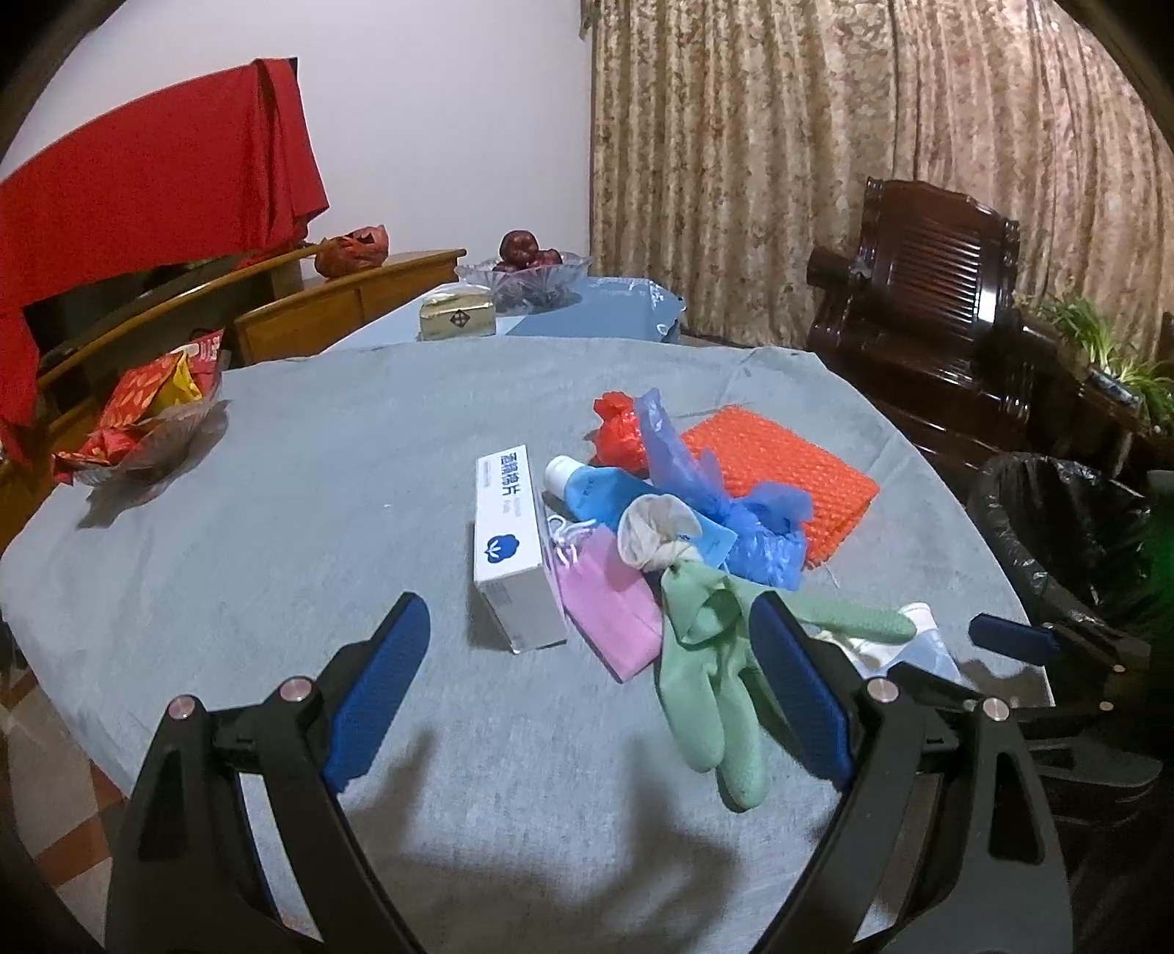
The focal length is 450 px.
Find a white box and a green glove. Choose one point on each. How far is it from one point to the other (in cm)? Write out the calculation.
White box: pixel (509, 535), depth: about 20.2 cm
Green glove: pixel (704, 660), depth: about 19.5 cm
Gap in the image plane: about 10.7 cm
Depth gap = 20.2 - 19.5 = 0.7 cm
Straight-line distance = sqrt(gap in the image plane^2 + depth gap^2) = sqrt(10.7^2 + 0.7^2) = 10.7 cm
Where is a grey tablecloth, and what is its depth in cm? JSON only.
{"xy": [293, 514], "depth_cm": 30.7}
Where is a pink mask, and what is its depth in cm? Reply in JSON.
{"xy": [613, 609], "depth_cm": 21.8}
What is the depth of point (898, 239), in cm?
128.4
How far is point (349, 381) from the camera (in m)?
0.530
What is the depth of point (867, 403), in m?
0.406
